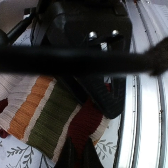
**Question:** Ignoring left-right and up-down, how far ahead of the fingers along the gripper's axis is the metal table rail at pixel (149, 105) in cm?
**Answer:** 2.7

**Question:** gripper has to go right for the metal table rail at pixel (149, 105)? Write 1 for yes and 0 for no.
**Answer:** 1

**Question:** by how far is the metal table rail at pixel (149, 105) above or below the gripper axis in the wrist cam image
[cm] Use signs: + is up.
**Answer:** +1.8

